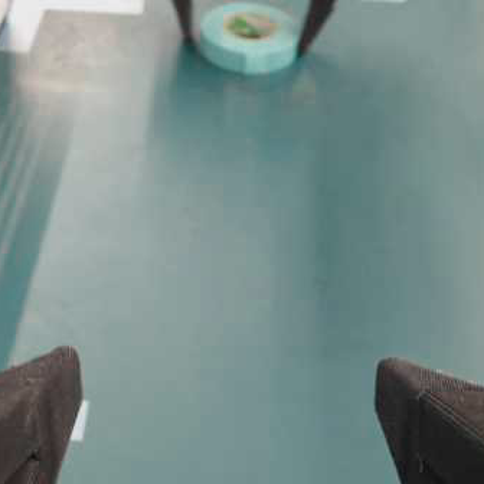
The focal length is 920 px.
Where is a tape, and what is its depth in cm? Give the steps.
Pixel: (247, 36)
Edges: (200, 38), (298, 38)
Size in pixels = 298 - 200 = 98 px
True size ~ 5.4 cm
Depth = focal length * true size / size in pixels = 920 * 5.4 / 98 = 50.7 cm
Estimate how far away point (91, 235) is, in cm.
39.3
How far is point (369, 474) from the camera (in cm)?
32.1
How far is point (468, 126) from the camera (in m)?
0.47
